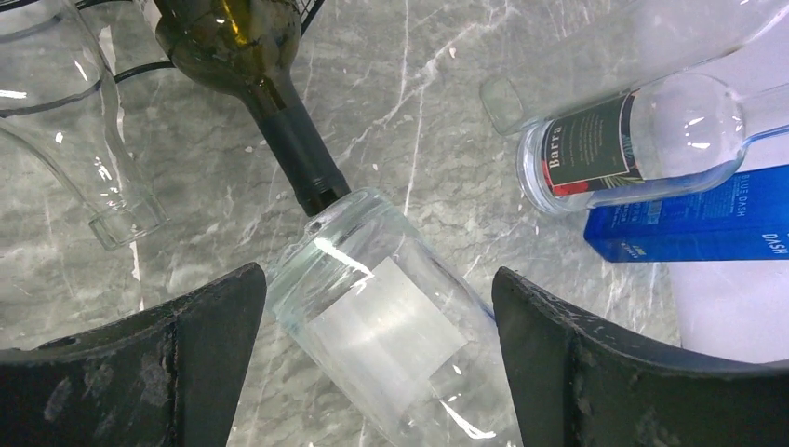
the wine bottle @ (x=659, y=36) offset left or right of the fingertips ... right: 17 cm
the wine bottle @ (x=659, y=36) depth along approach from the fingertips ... 17 cm
